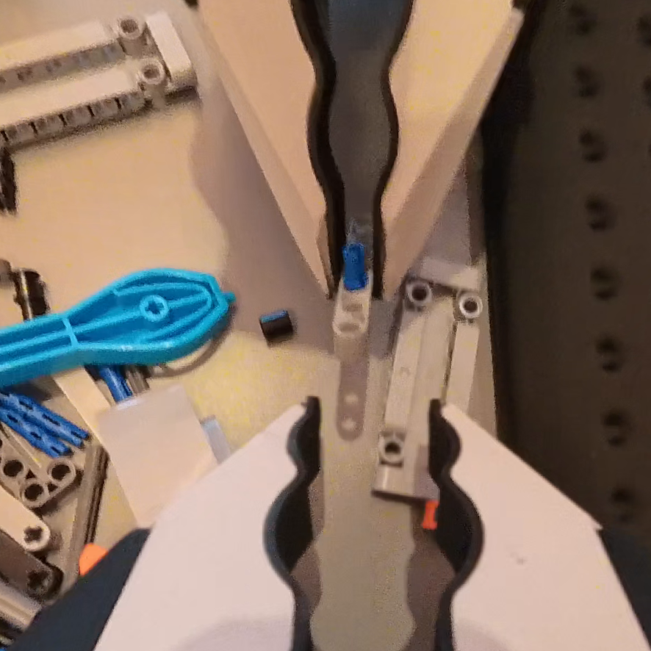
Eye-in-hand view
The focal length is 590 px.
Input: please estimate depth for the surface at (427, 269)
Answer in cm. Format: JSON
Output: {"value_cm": 19}
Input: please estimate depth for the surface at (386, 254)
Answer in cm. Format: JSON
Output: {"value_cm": 15}
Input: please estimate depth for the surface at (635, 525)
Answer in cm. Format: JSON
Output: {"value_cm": 15}
